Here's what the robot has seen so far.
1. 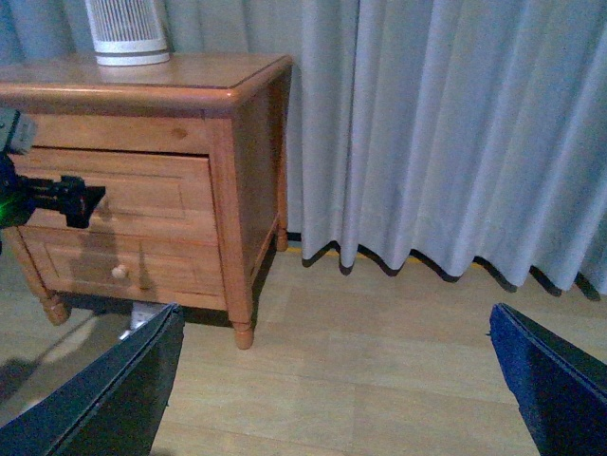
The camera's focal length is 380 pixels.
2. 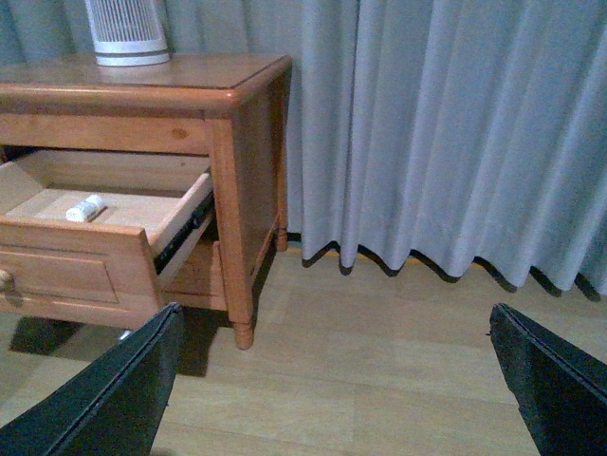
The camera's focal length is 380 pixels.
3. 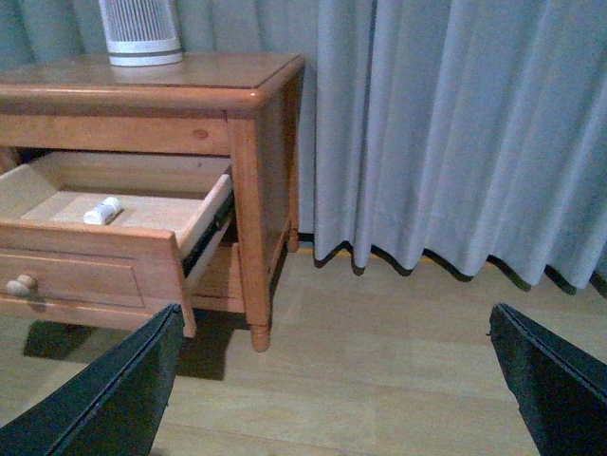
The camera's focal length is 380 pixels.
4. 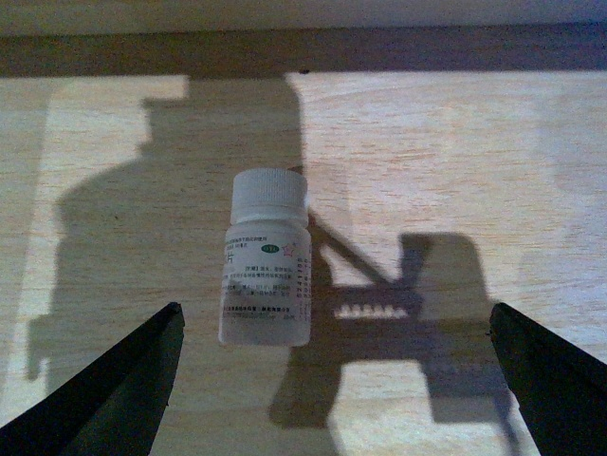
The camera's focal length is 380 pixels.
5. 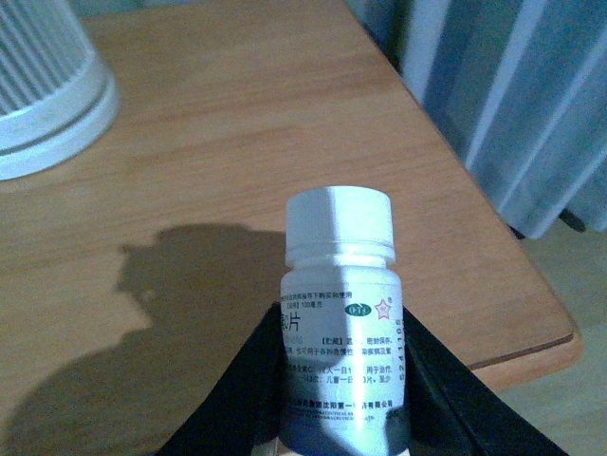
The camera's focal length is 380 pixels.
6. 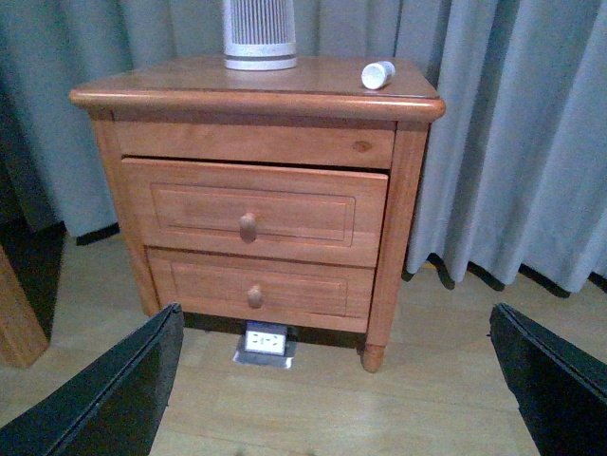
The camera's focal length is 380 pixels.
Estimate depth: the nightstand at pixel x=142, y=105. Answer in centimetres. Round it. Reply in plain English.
The range from the camera to the nightstand at pixel x=142, y=105 is 49 cm.
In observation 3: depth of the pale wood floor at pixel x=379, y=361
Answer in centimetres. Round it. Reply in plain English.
In camera coordinates, the pale wood floor at pixel x=379, y=361 has a depth of 75 cm.
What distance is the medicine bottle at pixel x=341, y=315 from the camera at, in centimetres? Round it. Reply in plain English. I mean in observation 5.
From the lens, the medicine bottle at pixel x=341, y=315 is about 8 cm away.
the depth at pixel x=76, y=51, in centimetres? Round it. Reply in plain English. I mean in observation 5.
Pixel x=76, y=51 appears at a camera distance of 23 cm.
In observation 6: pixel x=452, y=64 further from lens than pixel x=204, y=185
yep
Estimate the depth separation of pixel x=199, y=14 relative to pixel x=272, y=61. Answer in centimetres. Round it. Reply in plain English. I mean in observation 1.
Subtracting the depth of pixel x=272, y=61 from that of pixel x=199, y=14 gives 12 cm.
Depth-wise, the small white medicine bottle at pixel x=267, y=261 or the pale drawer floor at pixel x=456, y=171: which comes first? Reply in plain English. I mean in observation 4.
Of the small white medicine bottle at pixel x=267, y=261 and the pale drawer floor at pixel x=456, y=171, the one in front from the camera's view is the small white medicine bottle.
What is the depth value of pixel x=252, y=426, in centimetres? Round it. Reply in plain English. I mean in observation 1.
From where the picture was taken, pixel x=252, y=426 is about 63 cm away.
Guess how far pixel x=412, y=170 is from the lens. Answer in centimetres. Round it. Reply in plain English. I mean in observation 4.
The depth of pixel x=412, y=170 is 15 cm.
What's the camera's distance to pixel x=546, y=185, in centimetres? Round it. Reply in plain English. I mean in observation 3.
From the lens, pixel x=546, y=185 is about 79 cm away.
